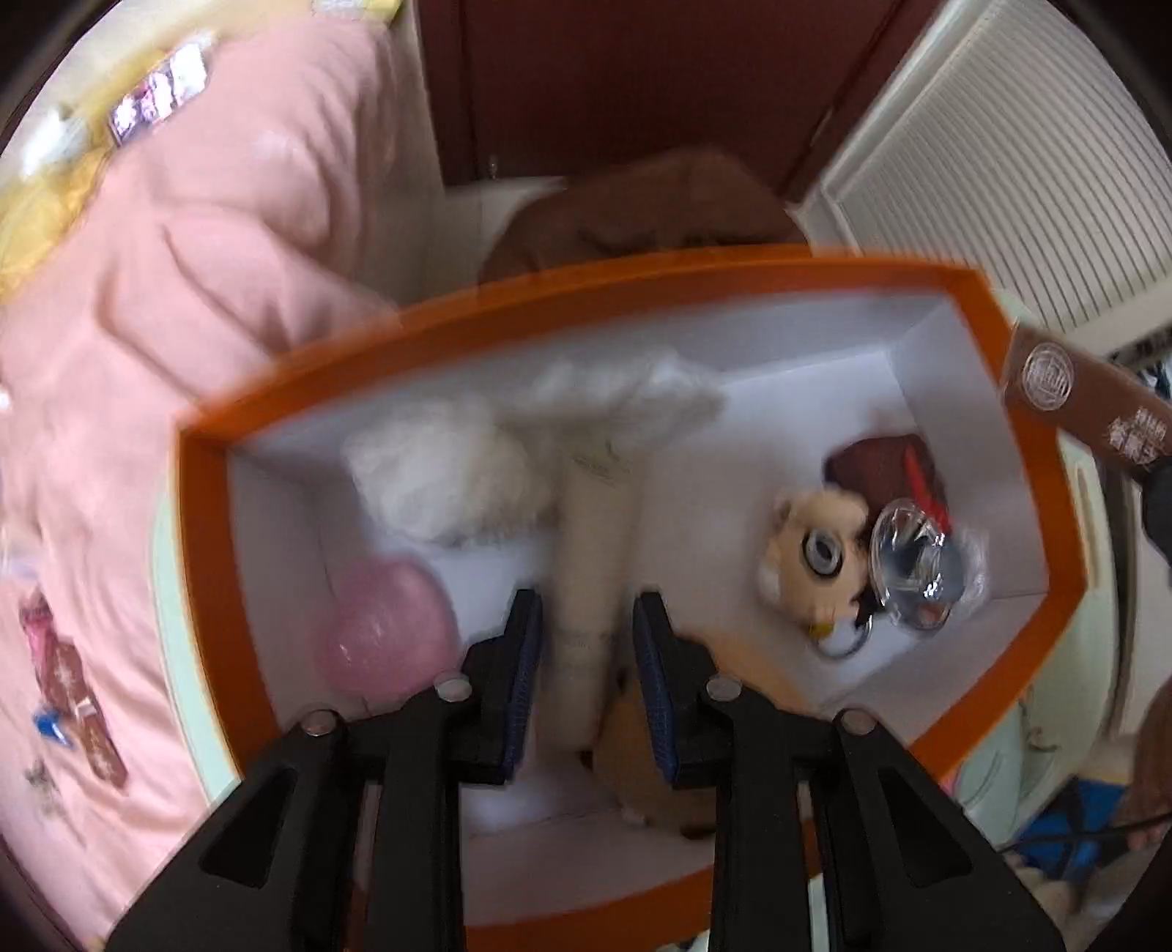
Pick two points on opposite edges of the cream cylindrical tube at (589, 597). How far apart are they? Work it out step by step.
Real size: about 1.9 cm
Edges: (551, 593), (622, 601)
Size in pixels = sqrt((622 - 551)^2 + (601 - 593)^2) = 71 px
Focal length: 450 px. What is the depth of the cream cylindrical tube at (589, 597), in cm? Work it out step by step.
Distance from the camera = focal length * real size / size in pixels = 450 * 1.9 / 71 = 12.0 cm
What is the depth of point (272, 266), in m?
0.204
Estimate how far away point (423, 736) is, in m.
0.061
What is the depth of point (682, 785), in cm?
6.2
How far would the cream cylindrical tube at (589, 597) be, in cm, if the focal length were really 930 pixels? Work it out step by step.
Distance from the camera = focal length * real size / size in pixels = 930 * 1.9 / 71 = 24.9 cm
